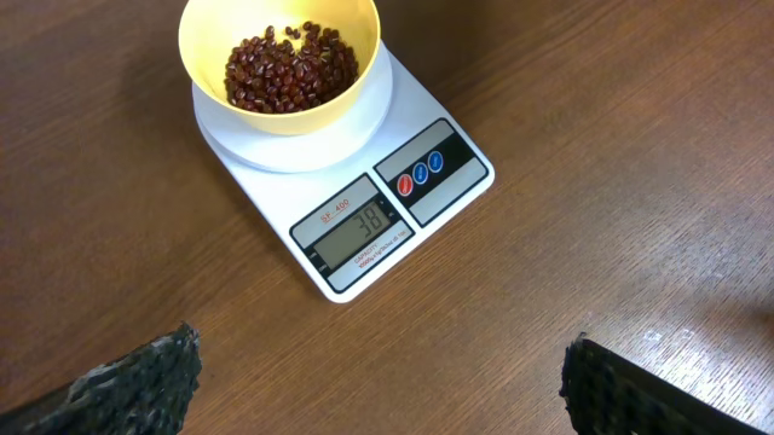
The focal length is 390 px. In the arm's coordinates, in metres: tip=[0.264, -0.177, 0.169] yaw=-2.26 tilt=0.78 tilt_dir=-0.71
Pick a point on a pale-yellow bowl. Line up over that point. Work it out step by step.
Pale-yellow bowl: pixel (219, 22)
Spot straight below the gripper: (379, 351)
Error right in the picture ≈ -0.109 m
Error up in the picture ≈ 0.203 m
Picture right, in the arm's axes = (cos(yaw), sin(yaw)) = (cos(-2.26), sin(-2.26)) = (-0.636, -0.772)
Picture up, in the arm's axes = (-sin(yaw), cos(yaw)) = (0.772, -0.636)
Move = error right × picture right + error up × picture up = -0.109 × (-0.636, -0.772) + 0.203 × (0.772, -0.636) = (0.226, -0.045) m
Target = tip + move = (0.264, -0.177) + (0.226, -0.045) = (0.490, -0.222) m
Length of the move = √(0.226² + (-0.045)²) = 0.230 m
Lined up already (within 0.02 m)? 0.230 ≥ 0.02, so no
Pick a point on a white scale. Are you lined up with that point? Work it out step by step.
White scale: pixel (356, 186)
Spot straight below the gripper: (379, 351)
Error right in the picture ≈ -0.019 m
Error up in the picture ≈ 0.109 m
Picture right, in the arm's axes = (cos(yaw), sin(yaw)) = (cos(-2.26), sin(-2.26)) = (-0.636, -0.772)
Picture up, in the arm's axes = (-sin(yaw), cos(yaw)) = (0.772, -0.636)
Move = error right × picture right + error up × picture up = -0.019 × (-0.636, -0.772) + 0.109 × (0.772, -0.636) = (0.096, -0.055) m
Target = tip + move = (0.264, -0.177) + (0.096, -0.055) = (0.360, -0.232) m
Length of the move = √(0.096² + (-0.055)²) = 0.111 m
Lined up (within 0.02 m)? 0.111 ≥ 0.02, so no
